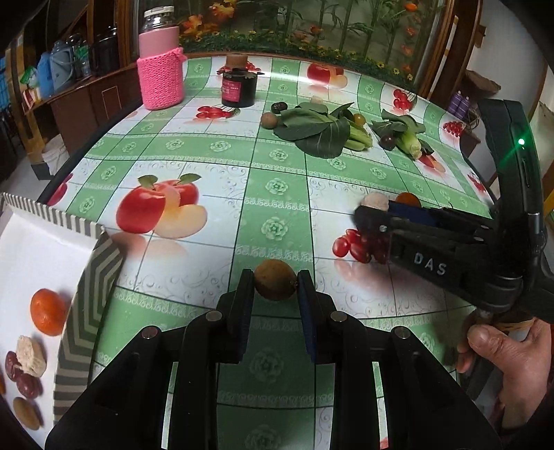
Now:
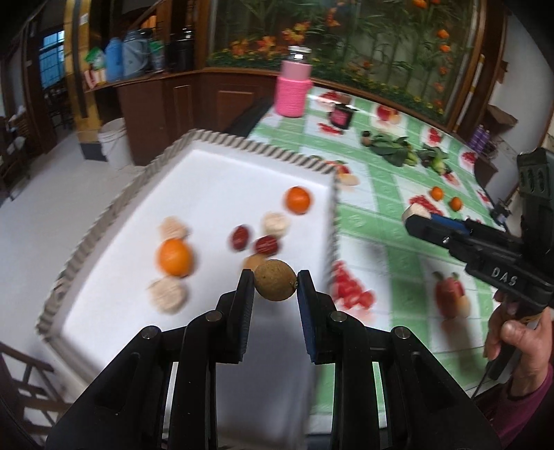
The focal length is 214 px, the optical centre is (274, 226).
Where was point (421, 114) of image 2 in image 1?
[386, 81]
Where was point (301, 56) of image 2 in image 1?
[159, 19]
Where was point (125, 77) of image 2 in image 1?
[55, 91]
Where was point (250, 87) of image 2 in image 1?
hidden
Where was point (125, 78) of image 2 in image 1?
[55, 92]
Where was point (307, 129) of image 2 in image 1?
[172, 123]
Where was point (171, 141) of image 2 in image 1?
hidden
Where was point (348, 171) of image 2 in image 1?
[193, 198]
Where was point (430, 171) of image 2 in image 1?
[396, 156]
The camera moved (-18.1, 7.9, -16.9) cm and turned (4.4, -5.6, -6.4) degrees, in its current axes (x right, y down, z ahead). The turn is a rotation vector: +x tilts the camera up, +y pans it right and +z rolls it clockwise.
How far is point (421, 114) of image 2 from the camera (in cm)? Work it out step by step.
Same point in image 1: (386, 81)
Lens distortion: too large to triangulate
Estimated depth: about 108.0 cm
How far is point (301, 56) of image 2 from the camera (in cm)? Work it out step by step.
Same point in image 1: (159, 19)
Lens distortion: too large to triangulate
Estimated depth: about 37.2 cm
